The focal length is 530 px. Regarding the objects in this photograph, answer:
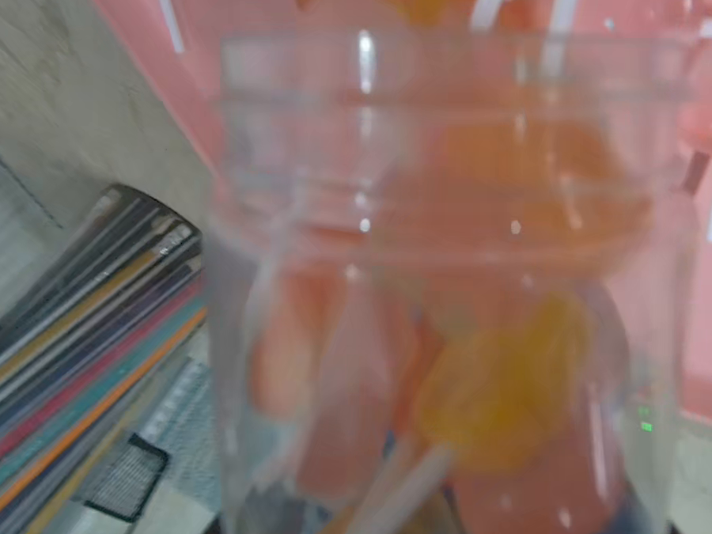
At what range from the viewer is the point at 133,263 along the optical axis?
0.275m

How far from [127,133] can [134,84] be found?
0.044m

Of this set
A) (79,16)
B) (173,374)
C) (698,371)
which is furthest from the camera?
(173,374)

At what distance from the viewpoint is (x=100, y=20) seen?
181 mm

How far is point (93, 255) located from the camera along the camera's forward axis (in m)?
0.276

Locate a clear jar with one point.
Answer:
(452, 215)

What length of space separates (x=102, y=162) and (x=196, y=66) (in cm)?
14.5

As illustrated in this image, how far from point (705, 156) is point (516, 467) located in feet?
0.250

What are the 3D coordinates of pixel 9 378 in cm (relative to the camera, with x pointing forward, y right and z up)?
(25.5, -13.8, -4.0)

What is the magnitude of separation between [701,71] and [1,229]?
0.477 m

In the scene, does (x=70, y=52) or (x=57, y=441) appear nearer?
(x=70, y=52)

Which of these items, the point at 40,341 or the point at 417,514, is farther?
the point at 40,341

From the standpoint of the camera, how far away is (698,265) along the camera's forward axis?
115 mm

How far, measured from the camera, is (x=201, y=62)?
158 millimetres

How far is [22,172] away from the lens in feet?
1.213

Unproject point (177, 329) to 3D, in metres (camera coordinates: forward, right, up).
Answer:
(0.289, -0.085, -0.026)

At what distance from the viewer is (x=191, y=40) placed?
0.152 m

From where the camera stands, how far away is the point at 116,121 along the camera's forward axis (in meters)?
0.236
